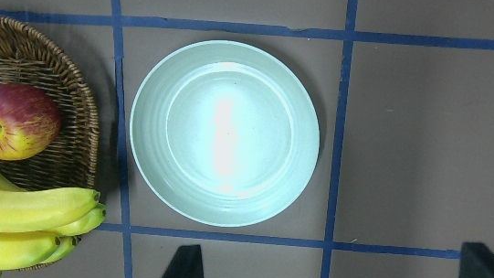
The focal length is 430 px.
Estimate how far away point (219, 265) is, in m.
0.509
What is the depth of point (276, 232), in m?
0.495
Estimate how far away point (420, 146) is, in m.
0.461
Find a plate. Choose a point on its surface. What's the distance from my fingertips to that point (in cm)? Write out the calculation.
Where the fingertips would meet: pixel (330, 252), depth ≈ 15.9 cm
Plate: pixel (224, 124), depth ≈ 45.4 cm
Ahead = object depth − fingertip depth = 45.4 − 15.9 = 29.5 cm
Right of the fingertips ≈ -9.2 cm
Down from the fingertips ≈ -6.4 cm
Straight-line distance = √(ahead² + right² + down²) = √(29.5² + (-9.2)² + (-6.4)²) = 31.6 cm
